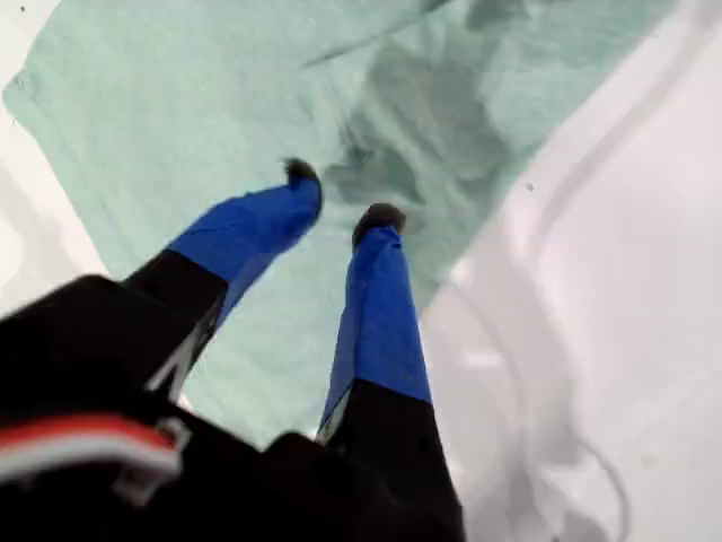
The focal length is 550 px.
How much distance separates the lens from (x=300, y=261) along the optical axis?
0.33 m

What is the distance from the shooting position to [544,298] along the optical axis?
278 mm

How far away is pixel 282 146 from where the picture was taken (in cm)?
31.5

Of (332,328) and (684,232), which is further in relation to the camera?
(332,328)

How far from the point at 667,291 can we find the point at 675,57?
0.10 m

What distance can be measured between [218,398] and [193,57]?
229 millimetres

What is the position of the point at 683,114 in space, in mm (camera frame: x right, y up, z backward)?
(138, 66, -236)

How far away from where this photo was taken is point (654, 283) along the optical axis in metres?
0.26

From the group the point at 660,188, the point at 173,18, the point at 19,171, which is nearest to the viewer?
the point at 660,188

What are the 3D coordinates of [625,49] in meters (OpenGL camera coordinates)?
(0.114, 0.094, -0.237)

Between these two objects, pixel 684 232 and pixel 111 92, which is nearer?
pixel 684 232

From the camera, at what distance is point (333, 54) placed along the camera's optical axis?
0.28 metres

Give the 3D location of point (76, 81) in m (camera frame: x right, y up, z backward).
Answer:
(-0.186, 0.125, -0.370)

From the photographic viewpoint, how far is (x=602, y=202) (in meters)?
0.26

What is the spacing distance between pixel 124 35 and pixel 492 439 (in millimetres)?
328

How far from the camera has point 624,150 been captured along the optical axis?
0.25 metres

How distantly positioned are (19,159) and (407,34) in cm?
32.0

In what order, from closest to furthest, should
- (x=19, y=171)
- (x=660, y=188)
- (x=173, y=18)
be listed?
(x=660, y=188) → (x=173, y=18) → (x=19, y=171)

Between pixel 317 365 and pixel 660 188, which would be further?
pixel 317 365

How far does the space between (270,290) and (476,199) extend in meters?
0.14

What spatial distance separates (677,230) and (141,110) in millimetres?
308

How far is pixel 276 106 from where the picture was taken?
0.31 meters

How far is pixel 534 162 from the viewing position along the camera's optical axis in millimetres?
263
